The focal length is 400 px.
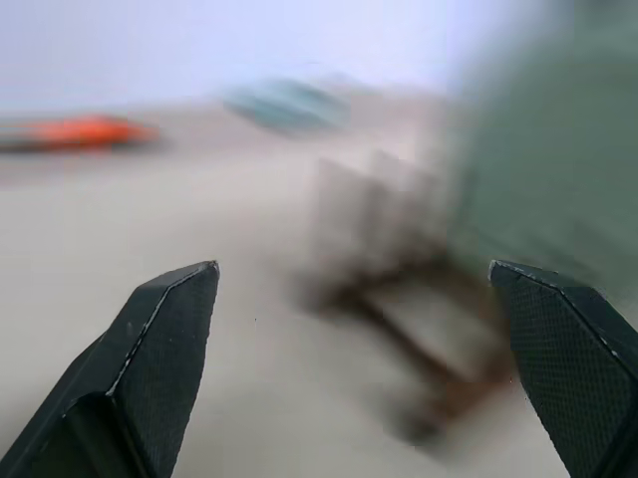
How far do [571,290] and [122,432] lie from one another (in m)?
0.082

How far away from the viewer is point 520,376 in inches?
3.59

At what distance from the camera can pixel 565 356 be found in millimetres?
72

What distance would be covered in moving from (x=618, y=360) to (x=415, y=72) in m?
0.854

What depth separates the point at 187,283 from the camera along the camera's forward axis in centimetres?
8.3

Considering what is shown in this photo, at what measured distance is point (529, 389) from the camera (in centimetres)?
8.6

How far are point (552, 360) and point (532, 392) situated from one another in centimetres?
1.2

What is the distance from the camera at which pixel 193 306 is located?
0.085 metres

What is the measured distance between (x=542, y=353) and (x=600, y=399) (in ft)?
0.056

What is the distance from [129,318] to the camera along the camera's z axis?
0.222 ft

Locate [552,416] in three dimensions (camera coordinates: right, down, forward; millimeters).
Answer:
(46, 35, 76)

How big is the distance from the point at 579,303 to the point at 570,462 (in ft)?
0.095

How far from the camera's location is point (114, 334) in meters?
0.065

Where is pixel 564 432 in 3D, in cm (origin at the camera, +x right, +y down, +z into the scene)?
(4.6, 3.6, 7.2)

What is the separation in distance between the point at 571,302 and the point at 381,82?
2.584 ft

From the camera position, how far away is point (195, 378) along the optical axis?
0.277 feet

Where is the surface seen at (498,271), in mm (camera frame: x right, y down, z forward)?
(46, 8, 101)

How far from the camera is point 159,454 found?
0.066 metres
